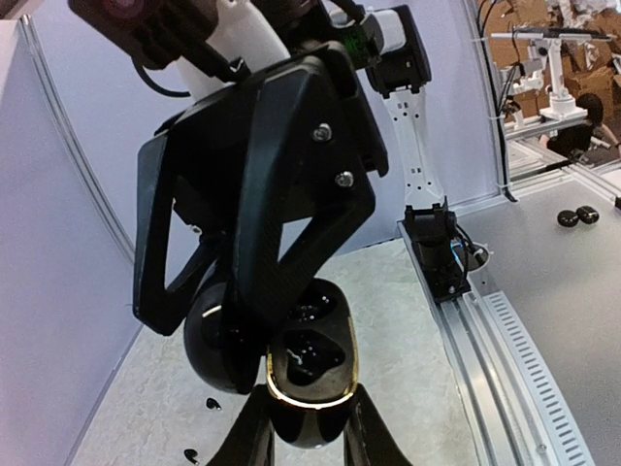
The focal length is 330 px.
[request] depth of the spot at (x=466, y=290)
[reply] About 51.9 cm.
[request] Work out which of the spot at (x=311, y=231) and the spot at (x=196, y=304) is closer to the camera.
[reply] The spot at (x=196, y=304).
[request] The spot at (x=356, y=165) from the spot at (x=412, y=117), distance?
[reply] About 39.3 cm.
